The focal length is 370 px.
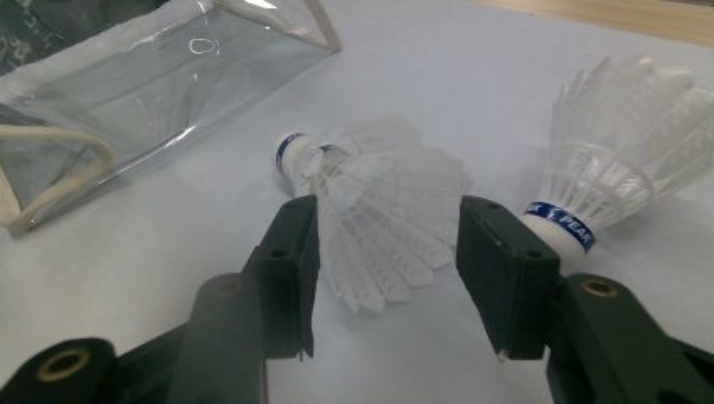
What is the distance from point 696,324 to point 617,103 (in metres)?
0.079

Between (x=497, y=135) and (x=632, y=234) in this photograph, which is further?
(x=497, y=135)

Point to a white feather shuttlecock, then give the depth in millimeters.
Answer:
(383, 216), 170 millimeters

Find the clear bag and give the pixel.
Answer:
(143, 93)

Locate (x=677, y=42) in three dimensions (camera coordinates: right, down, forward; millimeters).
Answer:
(197, -97, 224)

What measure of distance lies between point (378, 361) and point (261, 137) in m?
0.156

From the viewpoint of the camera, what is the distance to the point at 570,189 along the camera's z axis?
0.133m

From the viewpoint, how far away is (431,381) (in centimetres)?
12.5

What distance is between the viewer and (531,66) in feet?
0.760

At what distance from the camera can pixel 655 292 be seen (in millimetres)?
131

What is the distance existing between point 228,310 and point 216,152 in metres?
0.187

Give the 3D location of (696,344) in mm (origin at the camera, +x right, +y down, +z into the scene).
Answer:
(111, 47, 119)

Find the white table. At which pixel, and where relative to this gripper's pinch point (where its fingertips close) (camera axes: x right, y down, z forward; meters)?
(167, 246), offset (-0.104, 0.016, 0.072)

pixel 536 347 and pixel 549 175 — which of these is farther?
pixel 549 175

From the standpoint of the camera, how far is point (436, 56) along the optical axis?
10.18 inches

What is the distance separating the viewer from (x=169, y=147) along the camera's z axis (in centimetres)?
24.2

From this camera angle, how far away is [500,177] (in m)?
0.177

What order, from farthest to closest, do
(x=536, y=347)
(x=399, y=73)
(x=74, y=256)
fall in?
(x=399, y=73)
(x=74, y=256)
(x=536, y=347)

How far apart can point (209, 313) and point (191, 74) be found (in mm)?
295

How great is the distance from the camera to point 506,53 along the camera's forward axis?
9.72 inches
